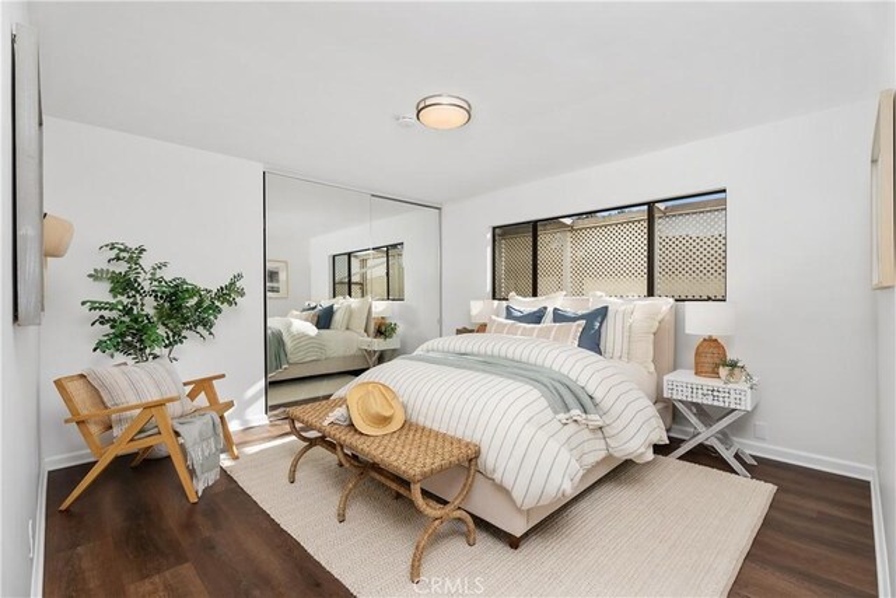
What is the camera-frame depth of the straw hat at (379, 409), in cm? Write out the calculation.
Edges: (347, 408), (404, 409)
Actual size parallel to the image plane ≈ 31.4 cm
Apparent size = sqrt((404 - 347)^2 + (409 - 408)^2) = 57 px
Focal length ≈ 420 px
Distance from the camera = focal length * actual size / apparent size = 420 * 31.4 / 57 = 231.4 cm
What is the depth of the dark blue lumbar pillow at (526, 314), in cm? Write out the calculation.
Edges: (504, 313), (545, 315)
Actual size parallel to the image plane ≈ 36.0 cm
Apparent size = sqrt((545 - 504)^2 + (315 - 313)^2) = 41 px
Distance from the camera = focal length * actual size / apparent size = 420 * 36.0 / 41 = 368.8 cm
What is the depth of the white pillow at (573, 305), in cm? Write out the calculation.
Edges: (555, 304), (590, 306)
Actual size parallel to the image plane ≈ 32.1 cm
Apparent size = sqrt((590 - 555)^2 + (306 - 304)^2) = 35 px
Distance from the camera = focal length * actual size / apparent size = 420 * 32.1 / 35 = 385.2 cm
